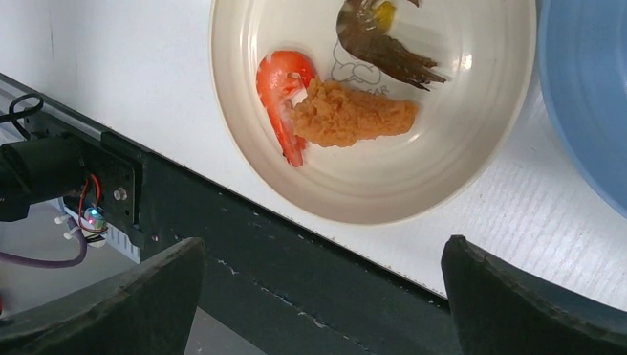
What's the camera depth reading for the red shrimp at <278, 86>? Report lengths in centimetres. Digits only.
27.6
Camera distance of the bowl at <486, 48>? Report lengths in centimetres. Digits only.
20.8
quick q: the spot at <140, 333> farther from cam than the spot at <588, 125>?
No
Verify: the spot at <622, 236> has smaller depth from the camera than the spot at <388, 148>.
Yes
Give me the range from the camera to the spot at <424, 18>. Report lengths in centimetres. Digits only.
22.3
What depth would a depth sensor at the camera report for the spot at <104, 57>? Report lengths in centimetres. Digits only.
38.9
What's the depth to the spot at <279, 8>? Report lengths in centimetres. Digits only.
26.9
